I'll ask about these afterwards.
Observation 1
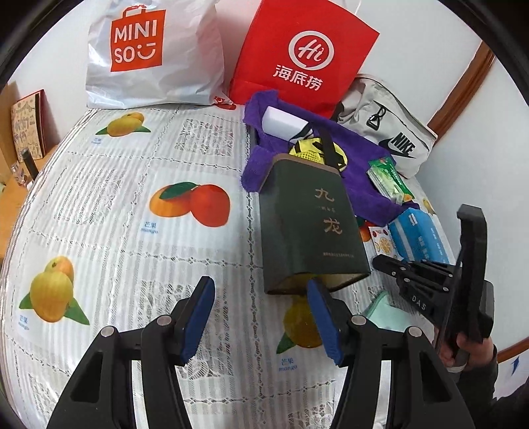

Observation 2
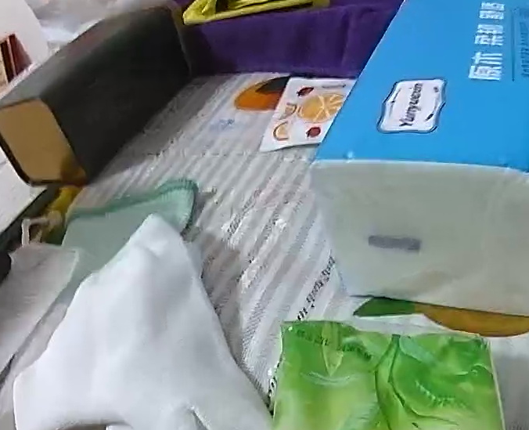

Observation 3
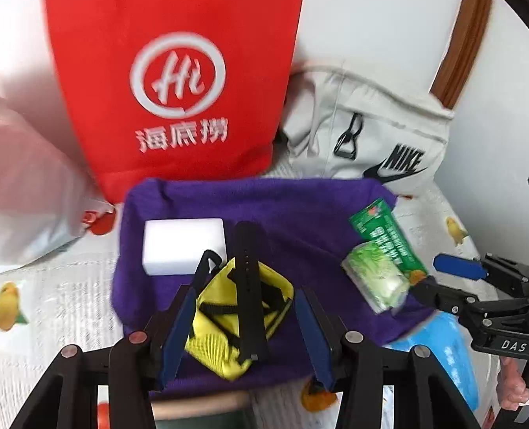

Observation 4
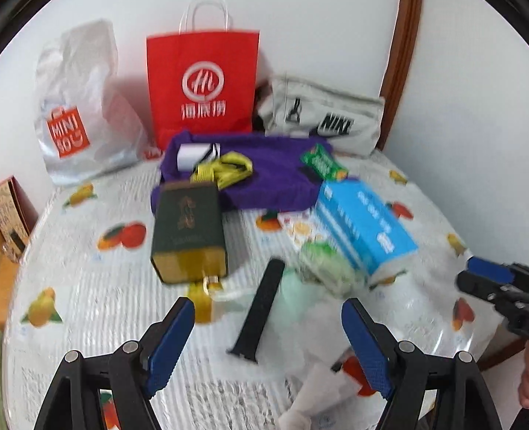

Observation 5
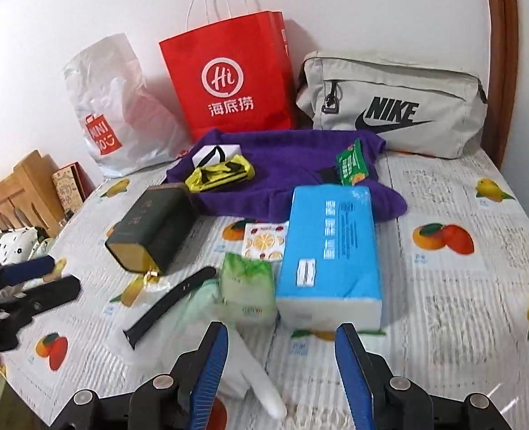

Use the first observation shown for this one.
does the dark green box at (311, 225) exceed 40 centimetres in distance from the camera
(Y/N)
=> N.
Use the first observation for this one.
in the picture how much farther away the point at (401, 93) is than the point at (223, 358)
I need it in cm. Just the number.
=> 28
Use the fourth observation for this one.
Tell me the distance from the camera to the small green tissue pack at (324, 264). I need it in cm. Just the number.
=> 24
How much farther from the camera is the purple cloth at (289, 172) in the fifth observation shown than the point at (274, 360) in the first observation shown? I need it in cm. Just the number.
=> 31
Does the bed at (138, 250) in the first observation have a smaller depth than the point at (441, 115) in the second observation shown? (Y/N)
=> N.
